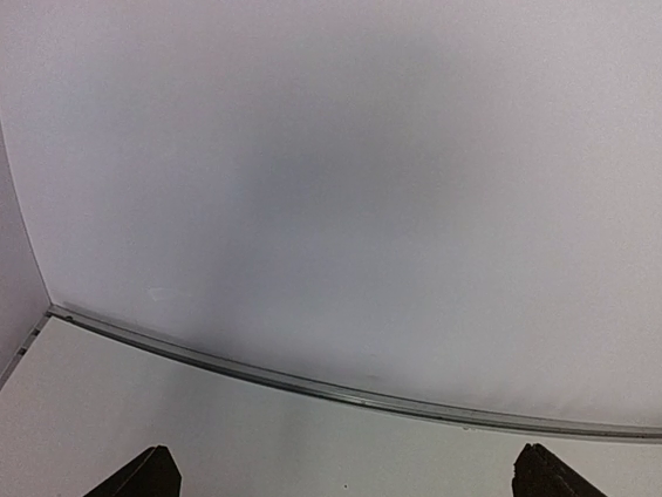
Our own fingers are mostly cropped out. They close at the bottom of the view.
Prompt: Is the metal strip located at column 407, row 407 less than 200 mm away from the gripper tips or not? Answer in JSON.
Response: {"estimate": false}

